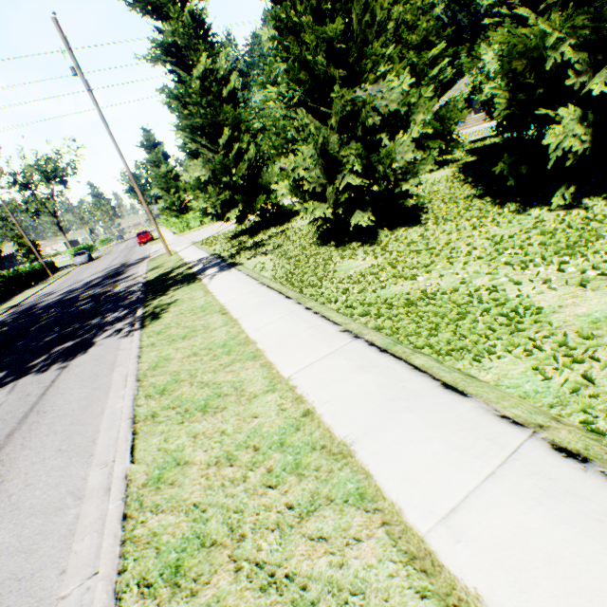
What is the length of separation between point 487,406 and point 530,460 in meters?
0.54

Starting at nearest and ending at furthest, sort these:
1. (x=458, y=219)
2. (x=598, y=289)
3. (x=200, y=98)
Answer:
(x=598, y=289) < (x=458, y=219) < (x=200, y=98)

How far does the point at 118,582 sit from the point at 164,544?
35 cm

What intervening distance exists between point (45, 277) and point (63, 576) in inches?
1900

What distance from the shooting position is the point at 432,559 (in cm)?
180

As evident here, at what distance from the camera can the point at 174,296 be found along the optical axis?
9.39m

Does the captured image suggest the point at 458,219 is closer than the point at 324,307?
No

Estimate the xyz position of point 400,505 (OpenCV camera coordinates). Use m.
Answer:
(0.68, 1.41, 2.12)

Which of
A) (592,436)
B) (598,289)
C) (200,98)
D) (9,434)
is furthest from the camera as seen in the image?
(200,98)

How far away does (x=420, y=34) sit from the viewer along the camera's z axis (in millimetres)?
14820

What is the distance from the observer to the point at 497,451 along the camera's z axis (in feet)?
7.38

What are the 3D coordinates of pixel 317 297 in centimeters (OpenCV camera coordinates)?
(28, -12, 607)

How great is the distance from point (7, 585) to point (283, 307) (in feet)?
15.2

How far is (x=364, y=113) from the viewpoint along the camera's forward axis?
6379 millimetres

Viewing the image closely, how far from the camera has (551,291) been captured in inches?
156

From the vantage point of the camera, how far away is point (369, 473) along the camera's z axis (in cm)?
239

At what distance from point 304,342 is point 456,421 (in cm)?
235

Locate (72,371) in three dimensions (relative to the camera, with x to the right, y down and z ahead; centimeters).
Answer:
(-504, 148, 662)

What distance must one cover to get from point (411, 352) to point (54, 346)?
9.97 metres

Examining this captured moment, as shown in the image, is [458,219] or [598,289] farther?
[458,219]

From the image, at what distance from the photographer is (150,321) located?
25.7 feet

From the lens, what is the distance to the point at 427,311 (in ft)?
14.2

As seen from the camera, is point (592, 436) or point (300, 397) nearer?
point (592, 436)
